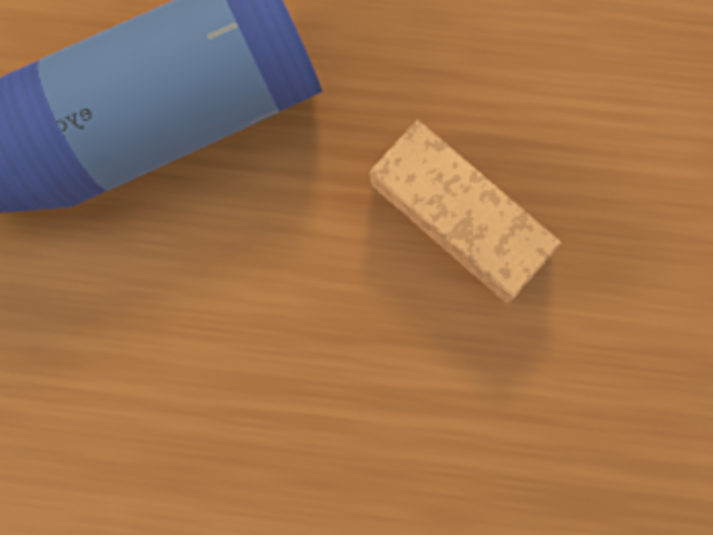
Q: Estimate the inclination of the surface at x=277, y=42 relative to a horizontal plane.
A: 28 degrees.
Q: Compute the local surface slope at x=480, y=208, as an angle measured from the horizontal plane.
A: 0 degrees.
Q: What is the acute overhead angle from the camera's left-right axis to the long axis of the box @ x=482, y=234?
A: 42 degrees.
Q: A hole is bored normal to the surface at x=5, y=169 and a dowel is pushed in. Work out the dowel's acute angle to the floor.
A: 53 degrees.
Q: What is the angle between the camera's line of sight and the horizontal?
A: 82 degrees.
